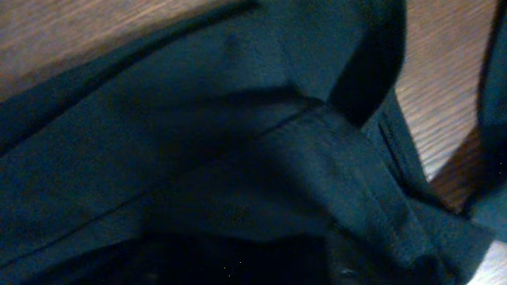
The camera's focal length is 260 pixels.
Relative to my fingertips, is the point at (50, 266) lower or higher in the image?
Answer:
The point at (50, 266) is lower in the image.
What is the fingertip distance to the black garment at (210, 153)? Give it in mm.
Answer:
Looks like 34 mm.
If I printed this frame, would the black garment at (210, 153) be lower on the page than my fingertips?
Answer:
No.
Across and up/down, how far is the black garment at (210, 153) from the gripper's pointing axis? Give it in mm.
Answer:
It's 14 mm left and 29 mm up.
